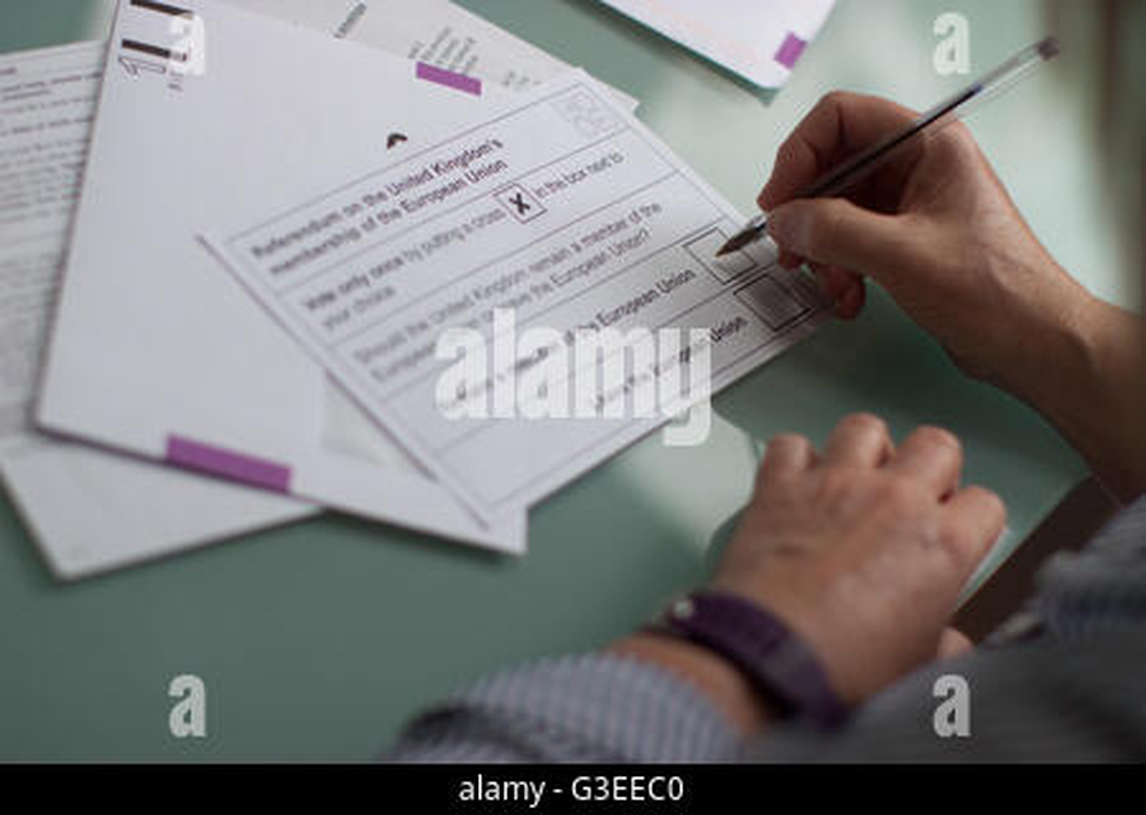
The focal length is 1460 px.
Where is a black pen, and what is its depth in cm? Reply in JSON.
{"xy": [907, 133], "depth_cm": 50.1}
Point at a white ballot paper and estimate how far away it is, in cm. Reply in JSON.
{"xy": [523, 255], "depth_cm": 48.7}
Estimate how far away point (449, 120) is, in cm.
51.8
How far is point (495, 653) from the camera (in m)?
0.425
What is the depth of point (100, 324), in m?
0.442
